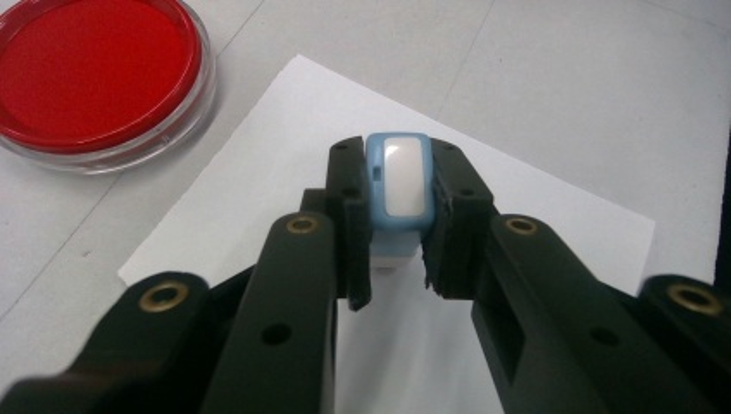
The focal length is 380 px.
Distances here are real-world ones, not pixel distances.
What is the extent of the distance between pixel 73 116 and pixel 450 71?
0.454 ft

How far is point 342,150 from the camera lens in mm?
104

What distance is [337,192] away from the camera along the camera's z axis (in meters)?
0.09

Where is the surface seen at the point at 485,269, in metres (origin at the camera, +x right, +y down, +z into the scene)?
(0.026, 0.014, 0.081)

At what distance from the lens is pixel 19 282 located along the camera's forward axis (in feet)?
0.38

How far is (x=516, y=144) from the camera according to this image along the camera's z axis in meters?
0.14

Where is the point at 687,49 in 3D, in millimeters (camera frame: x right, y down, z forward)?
(142, -70, 164)

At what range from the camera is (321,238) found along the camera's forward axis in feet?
0.24

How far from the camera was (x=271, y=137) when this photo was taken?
139 millimetres

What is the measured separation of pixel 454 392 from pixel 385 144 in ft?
0.25

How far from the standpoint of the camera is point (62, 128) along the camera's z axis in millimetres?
122

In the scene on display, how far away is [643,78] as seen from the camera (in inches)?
6.21

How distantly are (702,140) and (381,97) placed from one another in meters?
0.13

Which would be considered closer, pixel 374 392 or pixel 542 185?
pixel 374 392

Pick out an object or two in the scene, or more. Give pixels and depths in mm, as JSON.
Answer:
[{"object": "white paper", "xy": [576, 221], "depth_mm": 132}, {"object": "little blue stamp", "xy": [397, 185], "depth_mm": 97}]

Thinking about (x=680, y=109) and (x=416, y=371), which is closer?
(x=416, y=371)
